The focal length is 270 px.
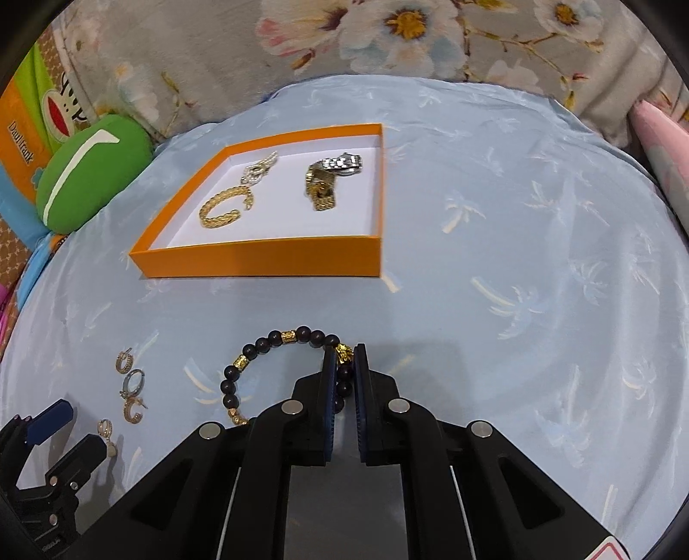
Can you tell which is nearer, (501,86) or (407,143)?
(407,143)

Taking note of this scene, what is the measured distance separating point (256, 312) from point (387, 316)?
7.8 centimetres

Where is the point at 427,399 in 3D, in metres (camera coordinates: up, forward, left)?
(-0.050, 0.112, -0.037)

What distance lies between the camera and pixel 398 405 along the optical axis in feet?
0.252

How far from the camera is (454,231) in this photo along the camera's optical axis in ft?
0.587

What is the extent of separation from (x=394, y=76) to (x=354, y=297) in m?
0.435

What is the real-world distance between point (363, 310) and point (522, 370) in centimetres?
9.4

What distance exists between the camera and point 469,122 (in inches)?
11.15

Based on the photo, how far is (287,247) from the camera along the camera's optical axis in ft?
0.486

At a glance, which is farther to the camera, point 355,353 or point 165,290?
point 165,290

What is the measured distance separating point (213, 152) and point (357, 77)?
0.280 metres

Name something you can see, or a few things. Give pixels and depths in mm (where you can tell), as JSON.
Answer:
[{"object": "black bead bracelet", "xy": [258, 349]}, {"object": "watch", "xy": [327, 181], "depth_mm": 221}, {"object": "orange box", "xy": [258, 260], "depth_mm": 160}]

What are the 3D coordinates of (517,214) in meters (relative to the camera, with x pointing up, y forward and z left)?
(0.062, 0.181, -0.142)

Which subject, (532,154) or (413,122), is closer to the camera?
(532,154)

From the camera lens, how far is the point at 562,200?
0.592ft

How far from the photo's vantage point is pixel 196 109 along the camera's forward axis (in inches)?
16.34

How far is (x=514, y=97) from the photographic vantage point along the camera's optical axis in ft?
1.069

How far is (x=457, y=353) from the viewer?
0.406 ft
